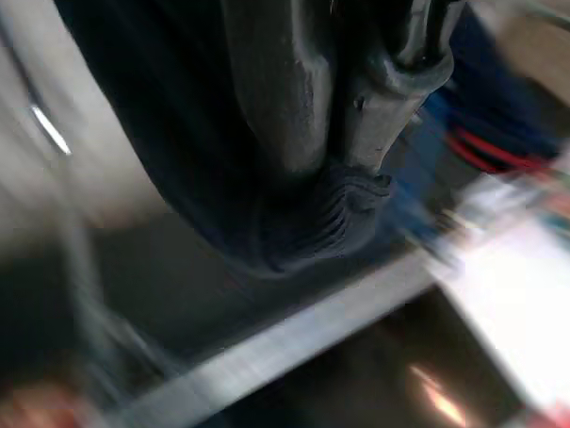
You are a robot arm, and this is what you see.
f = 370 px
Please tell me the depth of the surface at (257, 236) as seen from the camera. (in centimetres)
8.7 cm.
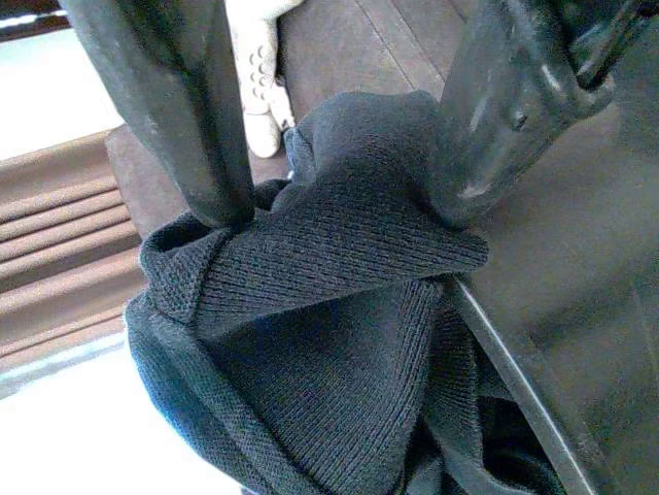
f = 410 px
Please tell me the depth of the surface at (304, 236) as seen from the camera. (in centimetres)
8.1 cm.
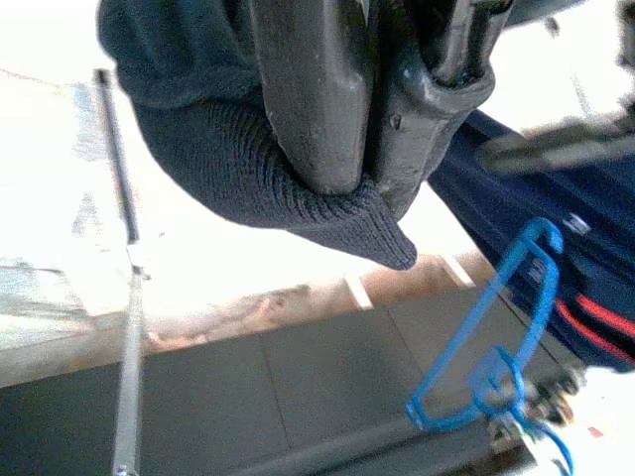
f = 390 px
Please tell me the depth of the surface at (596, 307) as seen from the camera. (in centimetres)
49.0 cm.
